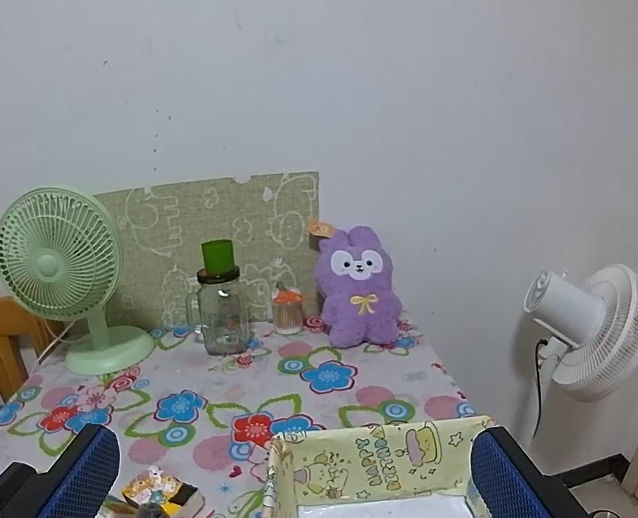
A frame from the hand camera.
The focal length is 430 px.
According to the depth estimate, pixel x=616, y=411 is 1.028 metres from the camera.
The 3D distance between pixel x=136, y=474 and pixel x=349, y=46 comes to 0.766 metres.
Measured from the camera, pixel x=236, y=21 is 0.696 metres away.
